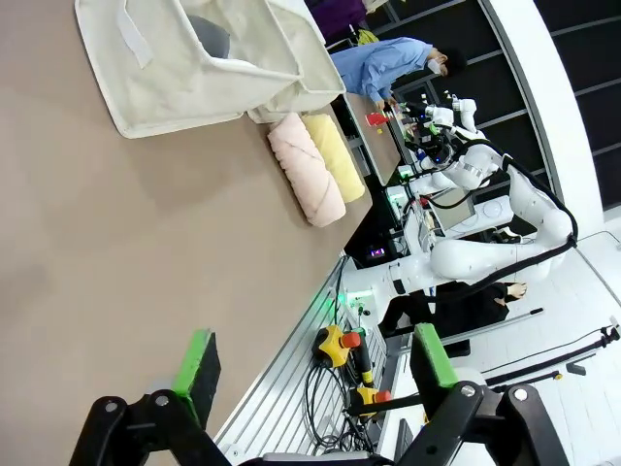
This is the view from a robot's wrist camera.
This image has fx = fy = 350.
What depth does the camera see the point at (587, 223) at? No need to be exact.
Approximately 131 in.
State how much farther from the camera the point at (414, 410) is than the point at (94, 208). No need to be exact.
The point at (414, 410) is 35 in farther back.
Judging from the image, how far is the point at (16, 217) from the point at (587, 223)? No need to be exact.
Looks like 187 in.
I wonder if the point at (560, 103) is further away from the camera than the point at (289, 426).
yes
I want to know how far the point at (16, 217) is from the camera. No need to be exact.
8 in or so.
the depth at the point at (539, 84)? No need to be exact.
Looks like 124 in.
